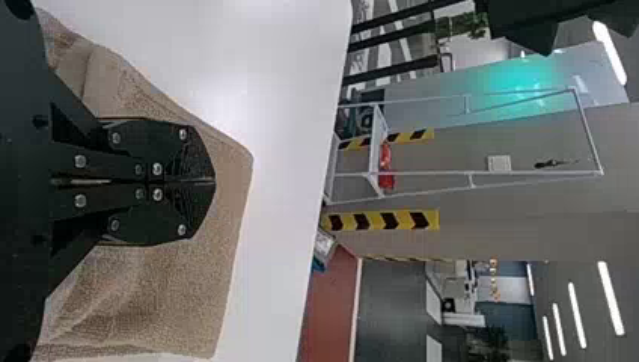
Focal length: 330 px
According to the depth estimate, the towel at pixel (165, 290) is 0.7 feet from the camera.
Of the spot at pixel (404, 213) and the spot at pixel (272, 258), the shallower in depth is the spot at pixel (272, 258).
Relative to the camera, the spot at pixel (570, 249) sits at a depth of 6.7 feet.
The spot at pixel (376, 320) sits 11.0 feet from the camera.
